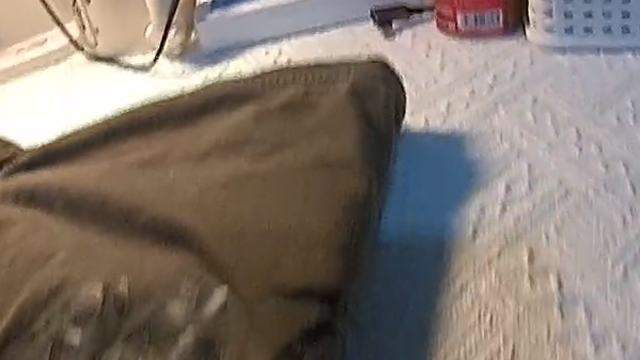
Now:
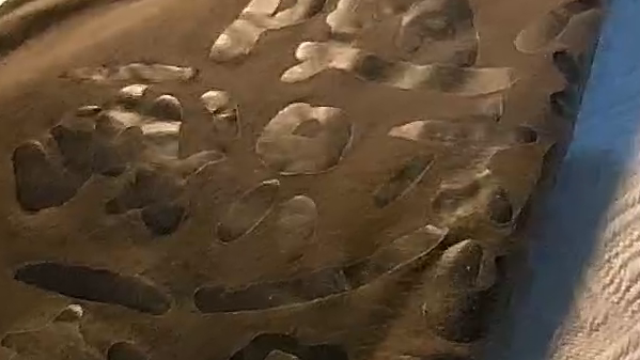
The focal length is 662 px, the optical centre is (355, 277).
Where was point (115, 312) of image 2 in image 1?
out of view
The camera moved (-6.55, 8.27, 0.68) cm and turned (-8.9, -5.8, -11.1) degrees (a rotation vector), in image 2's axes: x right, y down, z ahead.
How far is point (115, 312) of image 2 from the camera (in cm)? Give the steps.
Match in image 1: out of view, so can't triangulate
Depth: about 14.4 cm
